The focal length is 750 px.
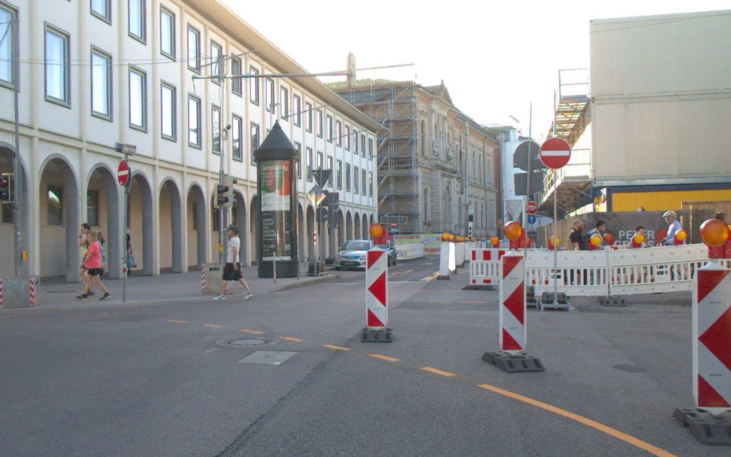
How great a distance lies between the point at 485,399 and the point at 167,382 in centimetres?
311

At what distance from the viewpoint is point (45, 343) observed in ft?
32.5

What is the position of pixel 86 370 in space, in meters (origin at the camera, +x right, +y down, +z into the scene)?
(-3.06, 1.49, 8.18)

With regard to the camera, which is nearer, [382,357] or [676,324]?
[382,357]

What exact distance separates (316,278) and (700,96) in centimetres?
1486

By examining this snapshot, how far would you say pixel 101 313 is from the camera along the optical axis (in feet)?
46.6

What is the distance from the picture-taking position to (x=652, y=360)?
28.0 ft

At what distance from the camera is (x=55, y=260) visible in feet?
91.3

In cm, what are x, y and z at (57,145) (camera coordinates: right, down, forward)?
(-924, -238, 2226)

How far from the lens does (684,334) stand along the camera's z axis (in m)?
10.8

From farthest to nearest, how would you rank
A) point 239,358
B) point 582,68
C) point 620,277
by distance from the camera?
1. point 582,68
2. point 620,277
3. point 239,358

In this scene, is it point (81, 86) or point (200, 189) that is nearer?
point (81, 86)

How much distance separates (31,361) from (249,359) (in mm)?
2568

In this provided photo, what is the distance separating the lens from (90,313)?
562 inches

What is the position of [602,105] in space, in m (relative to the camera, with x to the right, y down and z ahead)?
(8.59, -4.24, 27.09)

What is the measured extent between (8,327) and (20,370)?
417 cm

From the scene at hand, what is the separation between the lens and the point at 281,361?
863 centimetres

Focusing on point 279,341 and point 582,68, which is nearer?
point 279,341

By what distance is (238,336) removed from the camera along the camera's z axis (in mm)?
10440

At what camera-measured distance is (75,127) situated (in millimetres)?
23287

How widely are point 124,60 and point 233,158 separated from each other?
36.8 feet

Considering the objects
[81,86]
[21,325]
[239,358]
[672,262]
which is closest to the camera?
[239,358]

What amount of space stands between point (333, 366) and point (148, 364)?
210 centimetres
